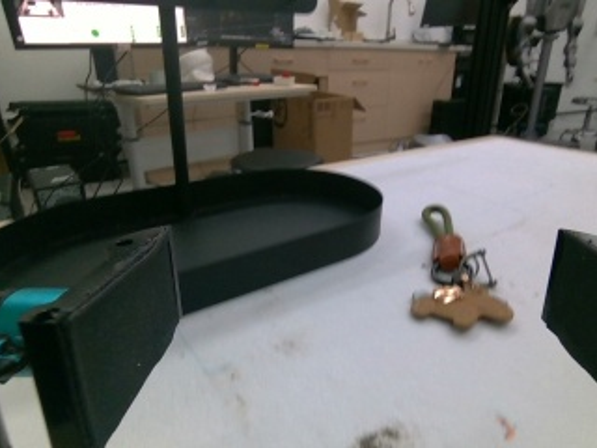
- Please report the distance between the lens and the spot at pixel <206, 316>.
- about 9.4 inches
- i need the depth for the spot at pixel <148, 323>
- about 3.0 inches
- I want to know how far the spot at pixel <596, 394> is from the camera.
- about 7.0 inches
- Now determine: the spot at pixel <515, 163> or the spot at pixel <515, 372>, which is farther from the camera?
- the spot at pixel <515, 163>
- How far off is the spot at pixel <49, 109> from whoever took this picture?
- about 84.7 inches
- is the spot at pixel <321, 262> closer than 5 inches to the camera
- no
- how far away is the spot at pixel <49, 109> from the spot at pixel <321, 262>
- about 92.8 inches
